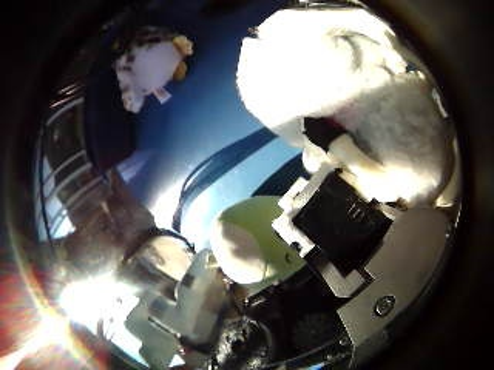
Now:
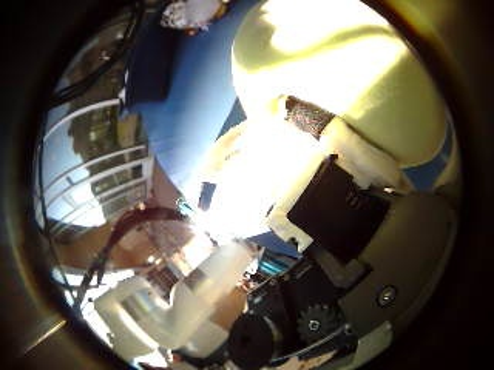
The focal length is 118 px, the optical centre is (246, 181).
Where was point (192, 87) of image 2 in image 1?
[160, 158]
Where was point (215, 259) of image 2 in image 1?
[197, 265]
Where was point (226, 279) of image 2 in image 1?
[207, 277]
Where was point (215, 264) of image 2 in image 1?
[197, 269]
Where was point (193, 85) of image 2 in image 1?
[161, 158]
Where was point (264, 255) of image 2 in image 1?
hidden
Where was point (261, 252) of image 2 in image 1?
hidden
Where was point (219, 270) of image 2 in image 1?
[201, 272]
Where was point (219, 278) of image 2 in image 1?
[203, 277]
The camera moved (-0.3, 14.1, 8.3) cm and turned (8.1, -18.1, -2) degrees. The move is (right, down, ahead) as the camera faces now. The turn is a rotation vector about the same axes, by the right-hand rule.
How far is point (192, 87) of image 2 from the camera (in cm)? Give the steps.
Match in image 1: (160, 158)
Lens distortion: too large to triangulate
Estimated depth ≈ 15.1 cm
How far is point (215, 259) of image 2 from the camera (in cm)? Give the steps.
Match in image 1: (197, 265)
Lens distortion: too large to triangulate
Estimated depth ≈ 22.4 cm
